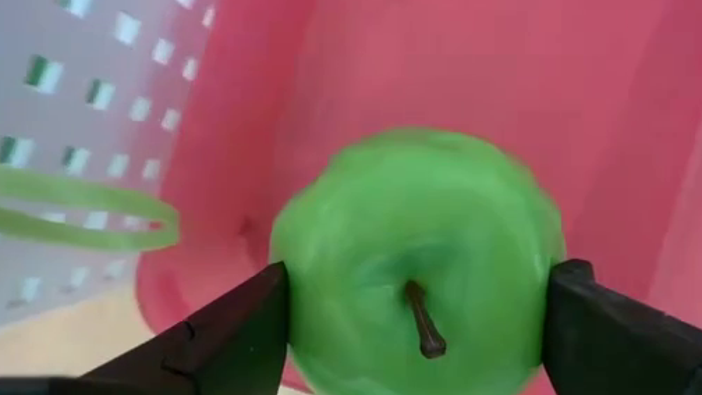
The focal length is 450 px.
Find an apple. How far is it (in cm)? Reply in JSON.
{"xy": [418, 242], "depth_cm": 9.1}
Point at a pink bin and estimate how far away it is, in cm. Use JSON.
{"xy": [606, 54], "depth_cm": 18.2}
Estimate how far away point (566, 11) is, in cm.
18.3
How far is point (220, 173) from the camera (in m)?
0.19
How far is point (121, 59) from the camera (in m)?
0.12
